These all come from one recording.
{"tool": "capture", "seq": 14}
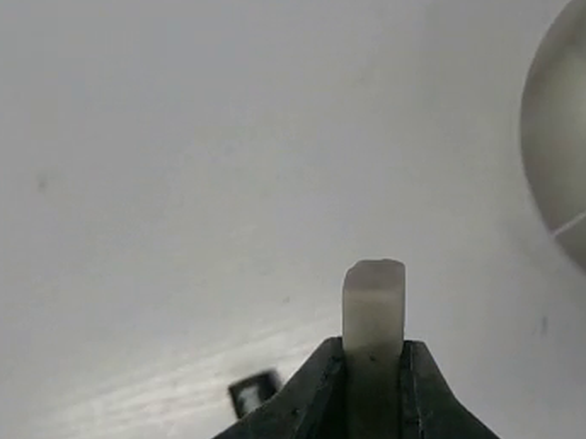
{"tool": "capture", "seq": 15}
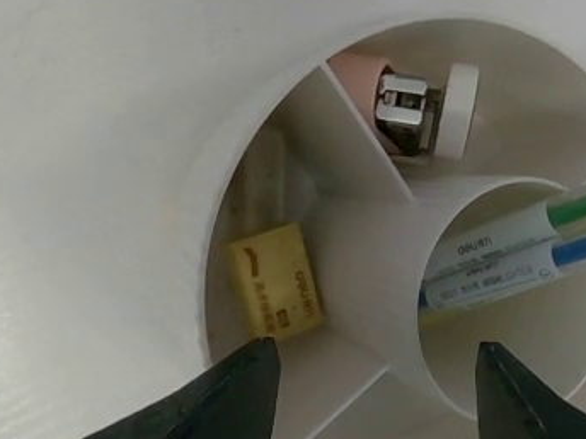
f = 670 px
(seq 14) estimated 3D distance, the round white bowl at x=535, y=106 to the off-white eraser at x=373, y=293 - 15.8 cm
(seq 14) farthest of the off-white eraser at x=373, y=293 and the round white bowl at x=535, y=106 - The round white bowl
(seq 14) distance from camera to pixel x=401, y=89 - 35.1 cm
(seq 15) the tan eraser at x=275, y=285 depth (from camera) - 19.7 cm
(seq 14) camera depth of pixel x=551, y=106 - 25.7 cm
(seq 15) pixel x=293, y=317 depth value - 19.8 cm
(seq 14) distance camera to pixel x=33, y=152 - 39.2 cm
